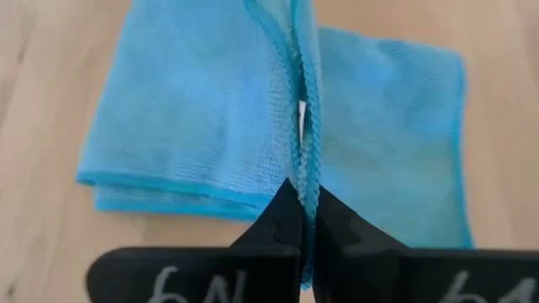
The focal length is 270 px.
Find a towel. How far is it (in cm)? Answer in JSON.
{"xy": [195, 148], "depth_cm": 16.8}
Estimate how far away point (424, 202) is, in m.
0.181
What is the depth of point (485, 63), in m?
0.220
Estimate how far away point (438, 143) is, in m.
0.194
